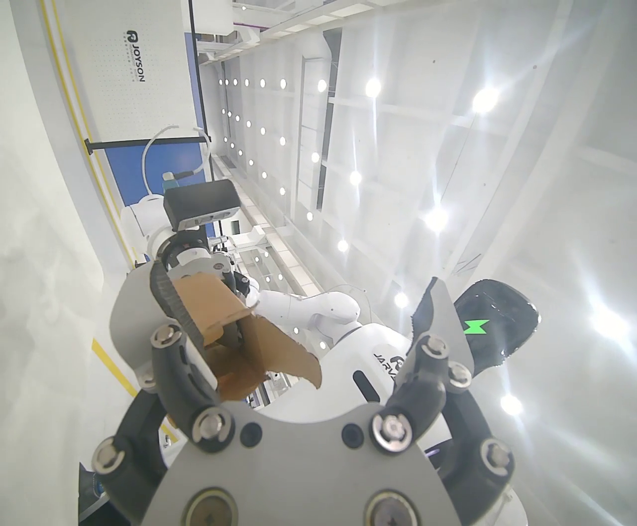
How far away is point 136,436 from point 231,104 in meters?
9.909

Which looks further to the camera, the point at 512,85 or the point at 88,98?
the point at 512,85

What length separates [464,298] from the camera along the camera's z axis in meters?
0.554

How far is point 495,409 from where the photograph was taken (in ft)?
11.765

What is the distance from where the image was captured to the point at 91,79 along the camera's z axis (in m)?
1.902

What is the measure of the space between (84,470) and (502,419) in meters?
5.089

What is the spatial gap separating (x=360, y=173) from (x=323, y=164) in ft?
4.022

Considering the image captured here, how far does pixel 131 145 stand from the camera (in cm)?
234.8

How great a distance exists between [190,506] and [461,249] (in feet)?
15.779

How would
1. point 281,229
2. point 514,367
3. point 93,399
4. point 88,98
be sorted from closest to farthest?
1. point 93,399
2. point 88,98
3. point 514,367
4. point 281,229

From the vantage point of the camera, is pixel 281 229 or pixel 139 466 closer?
pixel 139 466

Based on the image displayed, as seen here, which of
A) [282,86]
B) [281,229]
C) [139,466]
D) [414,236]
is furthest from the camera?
[281,229]

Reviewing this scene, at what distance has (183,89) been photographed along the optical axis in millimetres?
2240

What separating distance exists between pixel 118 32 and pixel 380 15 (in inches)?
166.70

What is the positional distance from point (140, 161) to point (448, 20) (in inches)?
180.71

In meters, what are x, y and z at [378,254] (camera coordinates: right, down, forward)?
(1.647, -0.282, 5.252)

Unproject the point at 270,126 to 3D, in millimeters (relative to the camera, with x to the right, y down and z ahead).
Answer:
(-1000, -4219, 7037)

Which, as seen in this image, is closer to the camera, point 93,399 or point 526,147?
point 93,399

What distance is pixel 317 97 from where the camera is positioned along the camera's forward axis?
542.0cm

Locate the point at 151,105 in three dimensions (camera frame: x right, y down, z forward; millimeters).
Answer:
(-1489, -1570, 2204)

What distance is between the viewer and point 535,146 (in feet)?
9.467

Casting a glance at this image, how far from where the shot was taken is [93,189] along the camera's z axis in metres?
2.241

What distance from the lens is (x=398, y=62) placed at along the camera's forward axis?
3.836 meters
